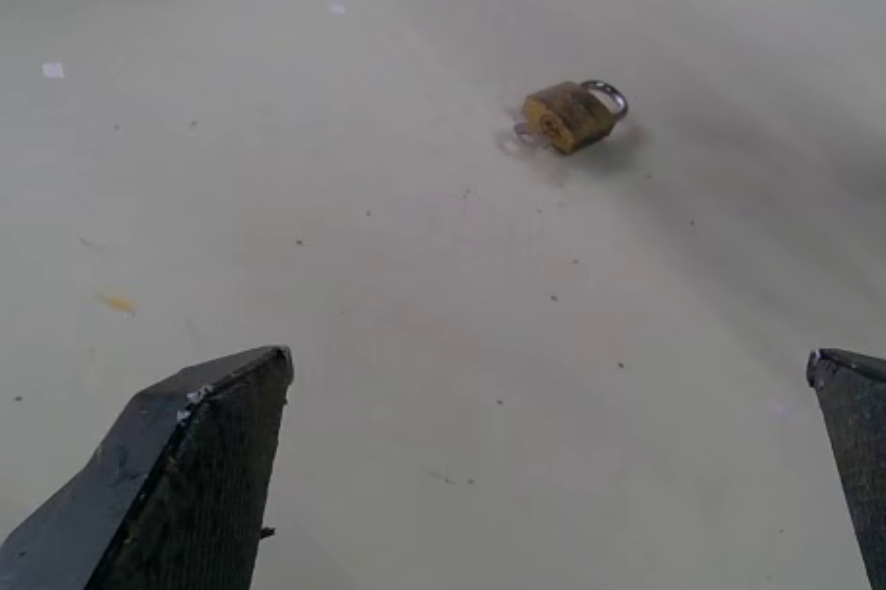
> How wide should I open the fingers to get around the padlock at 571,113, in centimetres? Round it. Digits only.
2
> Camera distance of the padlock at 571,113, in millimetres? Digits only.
245
